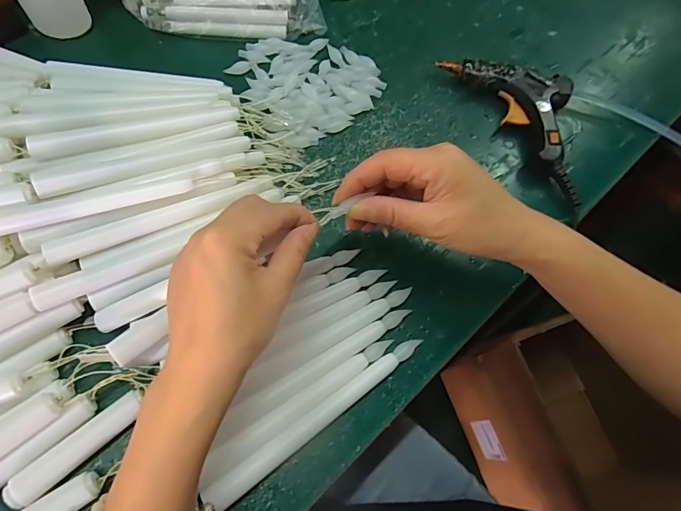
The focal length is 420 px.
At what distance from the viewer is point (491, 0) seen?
462 millimetres

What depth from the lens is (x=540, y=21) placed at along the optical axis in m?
0.45

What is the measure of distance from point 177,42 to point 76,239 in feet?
0.77

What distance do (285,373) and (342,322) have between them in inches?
2.13

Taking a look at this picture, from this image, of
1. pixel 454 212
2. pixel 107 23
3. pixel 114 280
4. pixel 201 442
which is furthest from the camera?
pixel 107 23

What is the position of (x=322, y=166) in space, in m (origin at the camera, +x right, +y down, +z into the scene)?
(-0.016, -0.078, 0.363)

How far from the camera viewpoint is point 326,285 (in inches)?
12.51

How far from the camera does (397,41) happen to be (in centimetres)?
43.0

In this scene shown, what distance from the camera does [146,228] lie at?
0.29 metres

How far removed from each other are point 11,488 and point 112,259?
14.8 cm

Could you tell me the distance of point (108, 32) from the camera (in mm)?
394

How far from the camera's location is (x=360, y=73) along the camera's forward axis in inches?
15.67

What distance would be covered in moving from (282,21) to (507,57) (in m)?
0.23

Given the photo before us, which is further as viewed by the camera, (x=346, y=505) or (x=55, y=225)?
(x=346, y=505)

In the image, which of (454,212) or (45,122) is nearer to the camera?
(454,212)

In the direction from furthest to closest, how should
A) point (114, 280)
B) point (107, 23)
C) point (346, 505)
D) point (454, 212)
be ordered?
1. point (346, 505)
2. point (107, 23)
3. point (114, 280)
4. point (454, 212)

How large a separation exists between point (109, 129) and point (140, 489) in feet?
0.80

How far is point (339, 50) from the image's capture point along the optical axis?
40.9cm

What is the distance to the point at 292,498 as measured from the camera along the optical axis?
10.77 inches

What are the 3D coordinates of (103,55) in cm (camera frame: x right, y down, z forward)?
(-22.0, -18.6, 37.3)

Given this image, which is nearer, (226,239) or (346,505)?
(226,239)

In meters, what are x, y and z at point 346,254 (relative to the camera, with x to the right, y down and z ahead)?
(0.004, -0.001, 0.327)

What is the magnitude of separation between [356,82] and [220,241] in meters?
0.25
